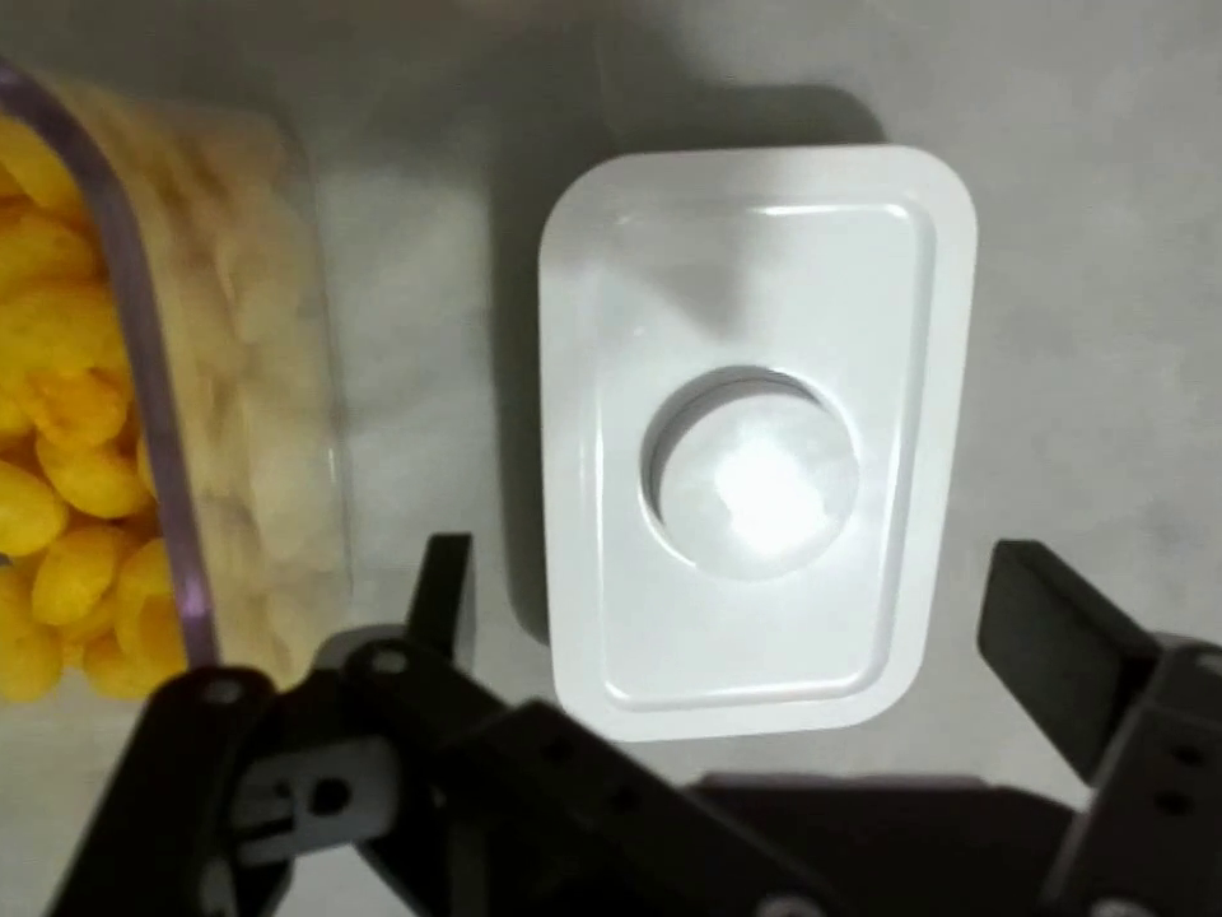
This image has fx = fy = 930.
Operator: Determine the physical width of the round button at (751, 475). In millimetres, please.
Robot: 56
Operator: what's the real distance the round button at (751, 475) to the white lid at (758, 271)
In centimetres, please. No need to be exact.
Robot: 5
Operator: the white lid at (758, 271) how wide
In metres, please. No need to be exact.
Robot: 0.11
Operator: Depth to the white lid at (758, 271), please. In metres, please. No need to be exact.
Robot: 0.23
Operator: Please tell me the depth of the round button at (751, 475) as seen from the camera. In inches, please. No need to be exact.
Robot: 10
